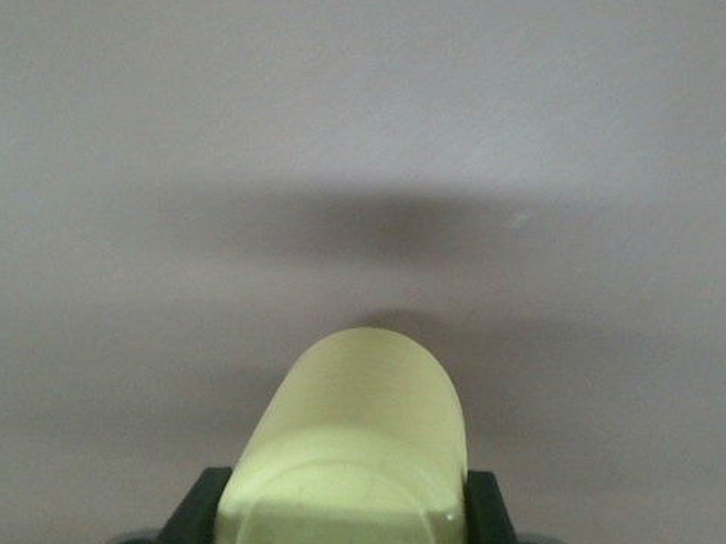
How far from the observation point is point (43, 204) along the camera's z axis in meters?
0.280

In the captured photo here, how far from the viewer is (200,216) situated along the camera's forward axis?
0.273m

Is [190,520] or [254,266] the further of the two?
[254,266]

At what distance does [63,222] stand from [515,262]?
8.20 inches

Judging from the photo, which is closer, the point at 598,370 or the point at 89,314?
the point at 598,370

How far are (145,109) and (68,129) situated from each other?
3.8 centimetres

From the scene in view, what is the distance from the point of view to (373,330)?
0.215 meters

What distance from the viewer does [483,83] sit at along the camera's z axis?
0.251 metres

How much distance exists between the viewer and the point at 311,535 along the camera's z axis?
125 millimetres

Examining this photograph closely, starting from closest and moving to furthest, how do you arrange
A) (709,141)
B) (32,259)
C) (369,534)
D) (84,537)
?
(369,534)
(709,141)
(32,259)
(84,537)

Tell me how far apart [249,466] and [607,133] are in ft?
0.663

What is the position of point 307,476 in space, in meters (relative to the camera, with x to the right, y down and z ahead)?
(-0.012, 0.043, 0.126)

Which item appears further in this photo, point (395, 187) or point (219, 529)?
point (395, 187)

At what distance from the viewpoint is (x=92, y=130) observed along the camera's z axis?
10.72 inches

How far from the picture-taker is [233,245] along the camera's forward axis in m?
0.273

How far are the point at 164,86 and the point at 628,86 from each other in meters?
0.201

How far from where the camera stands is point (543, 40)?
0.807ft

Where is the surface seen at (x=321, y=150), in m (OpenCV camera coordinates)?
(-0.018, -0.053, 0.263)

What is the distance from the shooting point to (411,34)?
0.825 feet

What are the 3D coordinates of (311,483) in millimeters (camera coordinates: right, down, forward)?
(-11, 45, 125)

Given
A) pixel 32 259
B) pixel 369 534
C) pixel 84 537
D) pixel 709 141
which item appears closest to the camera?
pixel 369 534

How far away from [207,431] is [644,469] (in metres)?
0.209

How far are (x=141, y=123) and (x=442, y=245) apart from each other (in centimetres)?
14.5
